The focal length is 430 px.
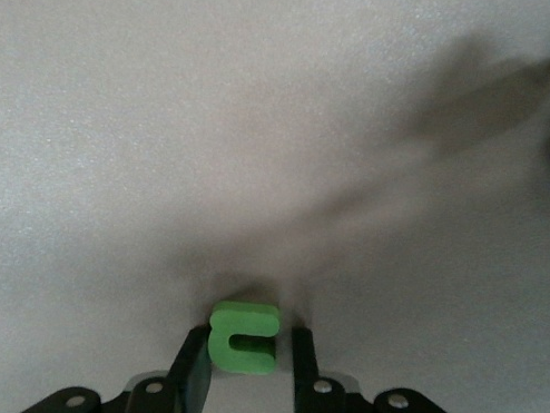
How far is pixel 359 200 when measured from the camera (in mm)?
147

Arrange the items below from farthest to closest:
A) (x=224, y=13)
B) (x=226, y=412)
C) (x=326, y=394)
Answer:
1. (x=226, y=412)
2. (x=224, y=13)
3. (x=326, y=394)

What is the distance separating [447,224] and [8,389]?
6.68 inches

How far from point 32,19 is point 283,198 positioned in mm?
98

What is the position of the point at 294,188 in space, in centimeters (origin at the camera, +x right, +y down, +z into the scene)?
(0.7, -0.6, 14.6)

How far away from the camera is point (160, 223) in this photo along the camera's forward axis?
0.486 ft

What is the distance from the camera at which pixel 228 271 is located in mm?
151

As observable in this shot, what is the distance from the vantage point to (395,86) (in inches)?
5.53

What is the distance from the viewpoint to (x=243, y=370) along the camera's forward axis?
150mm

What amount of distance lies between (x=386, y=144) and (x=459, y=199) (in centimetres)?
3.2

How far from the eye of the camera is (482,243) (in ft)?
0.492

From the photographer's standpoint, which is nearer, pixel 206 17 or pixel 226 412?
pixel 206 17

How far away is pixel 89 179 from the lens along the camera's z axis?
145mm

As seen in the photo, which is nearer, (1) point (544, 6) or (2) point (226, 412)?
(1) point (544, 6)

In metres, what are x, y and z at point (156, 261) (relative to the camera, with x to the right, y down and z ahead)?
(-0.041, 0.019, 0.150)

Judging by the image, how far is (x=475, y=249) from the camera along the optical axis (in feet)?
0.493

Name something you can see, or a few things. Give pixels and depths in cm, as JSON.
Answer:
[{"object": "bright green letter", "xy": [244, 336], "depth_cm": 15.5}]
